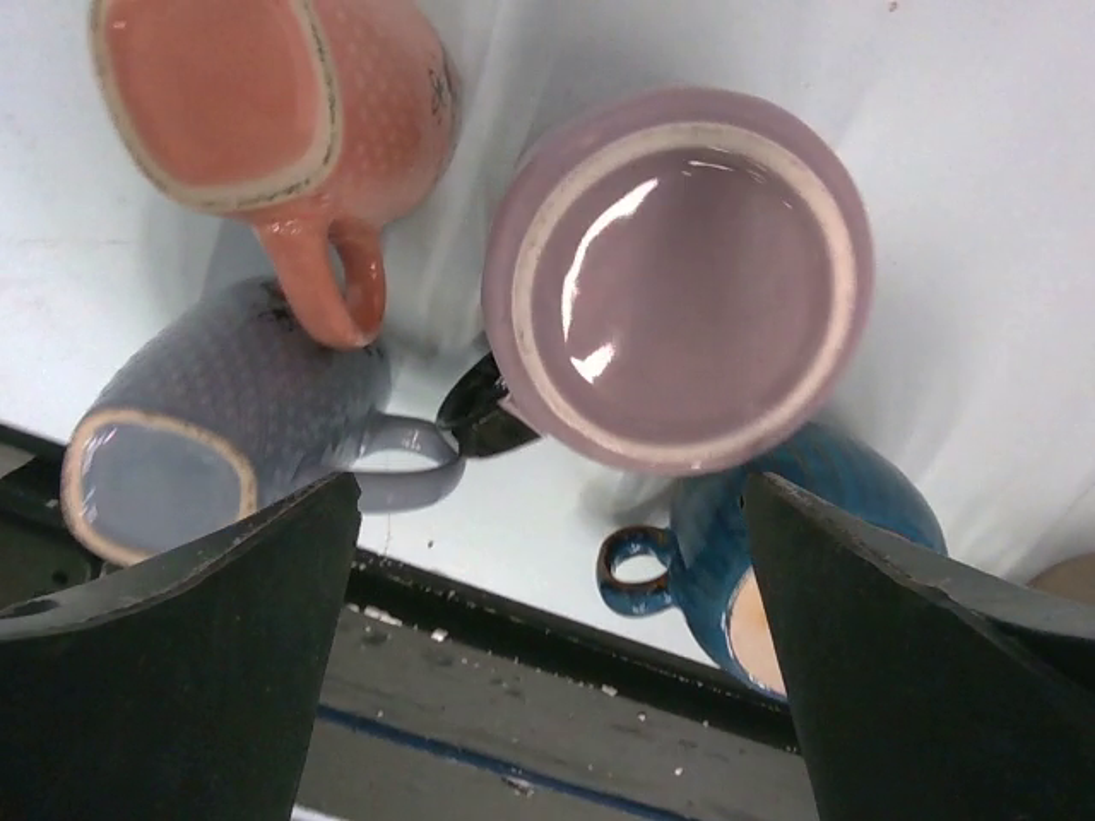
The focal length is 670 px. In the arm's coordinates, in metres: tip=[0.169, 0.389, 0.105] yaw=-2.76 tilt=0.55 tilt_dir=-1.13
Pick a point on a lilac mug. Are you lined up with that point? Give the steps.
Lilac mug: at (676, 274)
Going straight down, the gripper lands at: (562, 379)
Gap right in the image ≈ 0.027 m
Gap up in the image ≈ 0.048 m
Image right, in the arm's axes = (cos(yaw), sin(yaw)) = (cos(-2.76), sin(-2.76)) = (-0.928, -0.372)
Image up, in the arm's axes = (-sin(yaw), cos(yaw)) = (0.372, -0.928)
Move = gap right * image right + gap up * image up = 0.027 * (-0.928, -0.372) + 0.048 * (0.372, -0.928) = (-0.007, -0.055) m
Target = tip + move = (0.169, 0.389) + (-0.007, -0.055) = (0.162, 0.334) m
Length of the move = sqrt((-0.007)^2 + (-0.055)^2) = 0.055 m
Lined up (within 0.02 m)? 0.055 >= 0.02, so no
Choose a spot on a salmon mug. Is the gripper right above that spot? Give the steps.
Salmon mug: at (257, 103)
Going straight down, the gripper lands at: (562, 379)
Gap right in the image ≈ -0.051 m
Gap up in the image ≈ 0.080 m
Image right, in the arm's axes = (cos(yaw), sin(yaw)) = (cos(-2.76), sin(-2.76)) = (-0.928, -0.372)
Image up, in the arm's axes = (-sin(yaw), cos(yaw)) = (0.372, -0.928)
Move = gap right * image right + gap up * image up = -0.051 * (-0.928, -0.372) + 0.080 * (0.372, -0.928) = (0.077, -0.055) m
Target = tip + move = (0.169, 0.389) + (0.077, -0.055) = (0.246, 0.334) m
Length of the move = sqrt(0.077^2 + (-0.055)^2) = 0.095 m
Lined up (within 0.02 m)? 0.095 >= 0.02, so no
